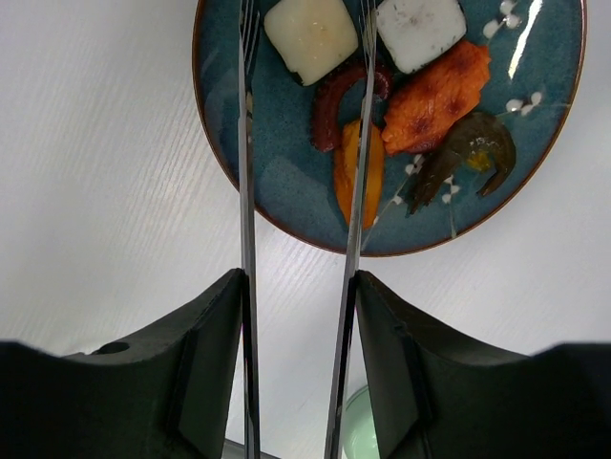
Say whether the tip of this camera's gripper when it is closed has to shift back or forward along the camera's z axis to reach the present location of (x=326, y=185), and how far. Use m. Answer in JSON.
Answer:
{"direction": "forward", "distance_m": 0.087}

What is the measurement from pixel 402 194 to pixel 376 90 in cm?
6.7

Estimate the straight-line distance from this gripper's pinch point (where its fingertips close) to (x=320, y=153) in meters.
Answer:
0.109

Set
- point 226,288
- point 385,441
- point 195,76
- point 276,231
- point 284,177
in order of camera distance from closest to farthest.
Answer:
point 385,441 → point 226,288 → point 195,76 → point 284,177 → point 276,231

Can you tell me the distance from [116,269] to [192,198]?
80 mm

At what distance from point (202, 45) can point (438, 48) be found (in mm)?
125

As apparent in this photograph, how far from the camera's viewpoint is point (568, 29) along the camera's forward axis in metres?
0.200

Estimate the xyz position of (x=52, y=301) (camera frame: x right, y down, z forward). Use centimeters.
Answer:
(-19.3, 5.2, 27.8)

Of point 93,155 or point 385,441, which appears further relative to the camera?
point 93,155

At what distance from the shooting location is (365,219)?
0.778ft

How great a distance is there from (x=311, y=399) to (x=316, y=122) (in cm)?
23.2

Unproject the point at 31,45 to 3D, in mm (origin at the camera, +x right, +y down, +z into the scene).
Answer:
(-162, -111, 217)

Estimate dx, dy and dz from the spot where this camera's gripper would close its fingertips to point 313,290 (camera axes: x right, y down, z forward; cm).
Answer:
(0.7, 2.4, 13.3)

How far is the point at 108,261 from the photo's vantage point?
10.56 inches

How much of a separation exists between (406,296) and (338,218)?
9.6 cm

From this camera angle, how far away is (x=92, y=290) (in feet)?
0.906

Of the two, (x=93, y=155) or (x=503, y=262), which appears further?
(x=503, y=262)

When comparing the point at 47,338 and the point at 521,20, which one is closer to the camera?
the point at 521,20

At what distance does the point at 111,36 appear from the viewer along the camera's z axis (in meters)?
0.217

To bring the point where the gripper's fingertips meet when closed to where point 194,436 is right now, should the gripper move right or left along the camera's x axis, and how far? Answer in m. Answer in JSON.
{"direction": "left", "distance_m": 0.022}

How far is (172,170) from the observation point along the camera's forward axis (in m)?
0.247

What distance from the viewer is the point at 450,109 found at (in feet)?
0.699

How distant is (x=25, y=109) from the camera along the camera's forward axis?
0.230 m

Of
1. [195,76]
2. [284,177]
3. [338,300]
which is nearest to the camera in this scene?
[195,76]

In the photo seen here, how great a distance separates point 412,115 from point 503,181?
0.236 ft

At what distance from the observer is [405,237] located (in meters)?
0.242

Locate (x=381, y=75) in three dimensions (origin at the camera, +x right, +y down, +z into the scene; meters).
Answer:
(0.043, -0.091, 0.213)
